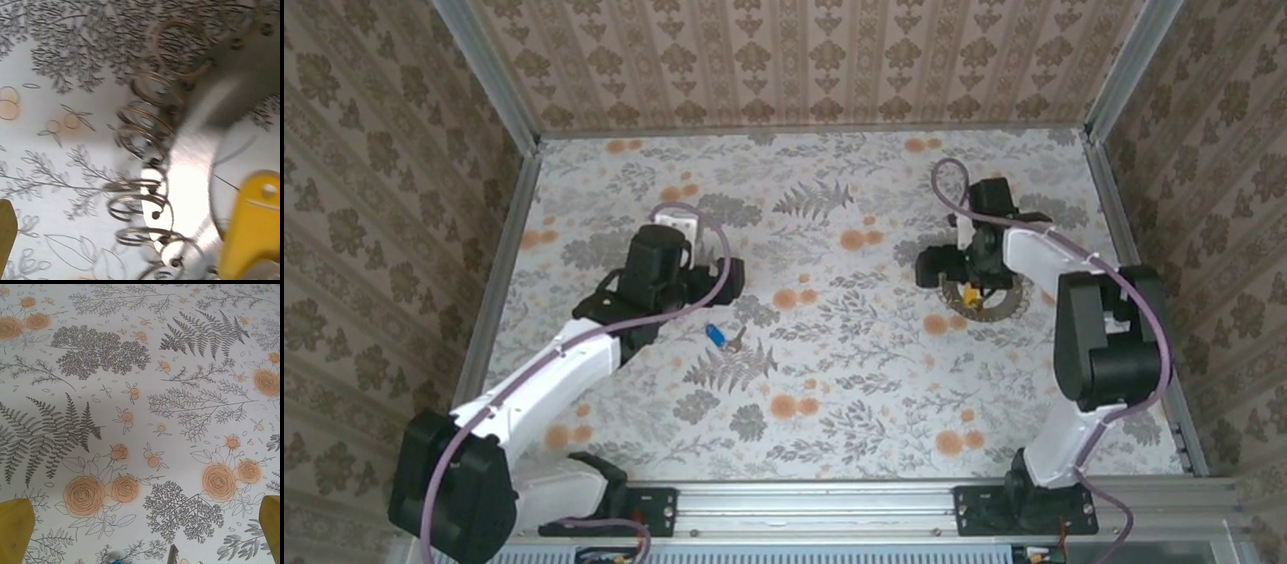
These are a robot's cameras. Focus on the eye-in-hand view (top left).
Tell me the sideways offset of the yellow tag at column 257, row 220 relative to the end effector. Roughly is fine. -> 0.04 meters to the right.
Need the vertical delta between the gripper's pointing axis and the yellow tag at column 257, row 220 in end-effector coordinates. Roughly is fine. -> 0.02 meters down.
